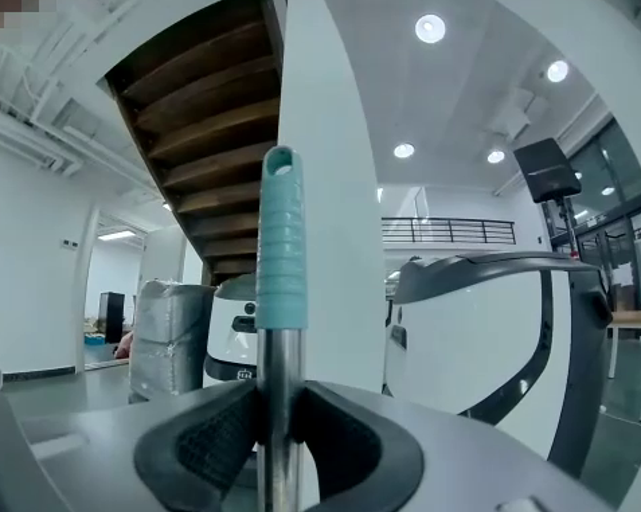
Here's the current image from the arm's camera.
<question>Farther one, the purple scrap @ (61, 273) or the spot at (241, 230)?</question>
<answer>Not in the image.</answer>
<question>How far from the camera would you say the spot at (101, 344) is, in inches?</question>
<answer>86.5</answer>
